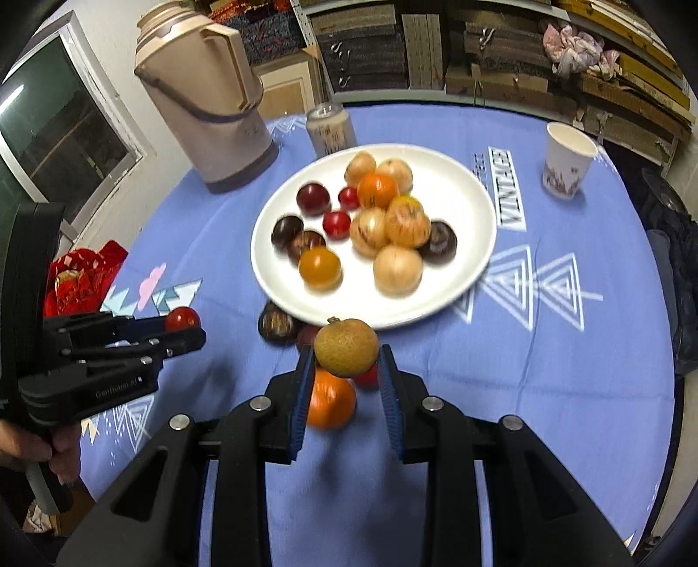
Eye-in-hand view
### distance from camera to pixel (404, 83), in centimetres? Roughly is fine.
97

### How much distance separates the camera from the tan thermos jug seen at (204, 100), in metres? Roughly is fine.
0.28

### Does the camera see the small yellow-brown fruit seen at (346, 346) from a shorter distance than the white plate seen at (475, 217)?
yes

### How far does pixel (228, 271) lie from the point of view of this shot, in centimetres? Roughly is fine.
32

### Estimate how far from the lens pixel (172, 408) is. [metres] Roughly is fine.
0.24

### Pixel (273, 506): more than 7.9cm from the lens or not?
yes

